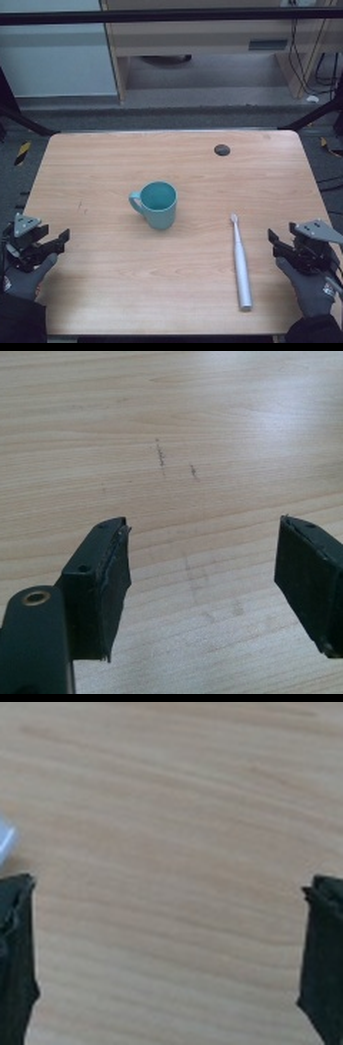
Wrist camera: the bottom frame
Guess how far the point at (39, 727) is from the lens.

29.3 centimetres

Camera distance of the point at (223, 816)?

25.5 centimetres

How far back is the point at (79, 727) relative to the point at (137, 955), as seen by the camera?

9.2 centimetres

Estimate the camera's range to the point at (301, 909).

22.3 centimetres

